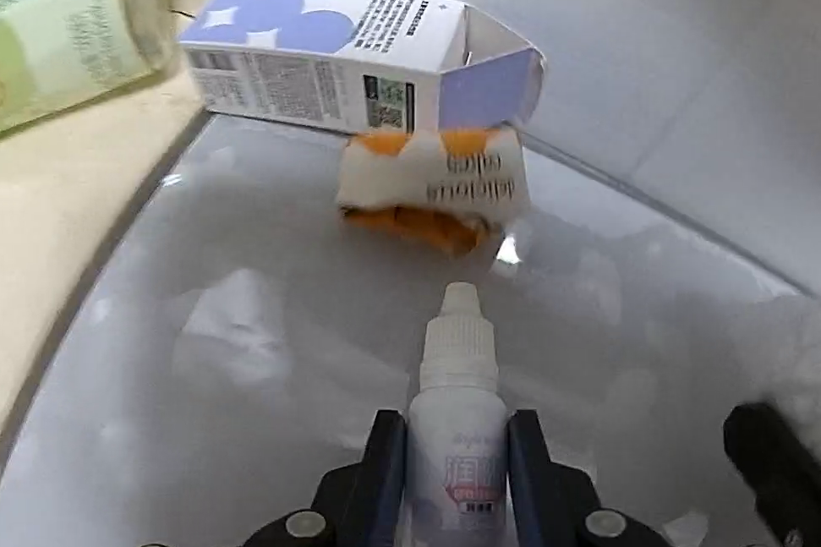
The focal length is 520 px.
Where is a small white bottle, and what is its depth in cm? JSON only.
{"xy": [456, 419], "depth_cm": 11.0}
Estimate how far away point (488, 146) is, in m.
0.150
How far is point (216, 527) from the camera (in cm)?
13.2
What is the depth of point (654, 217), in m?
0.205
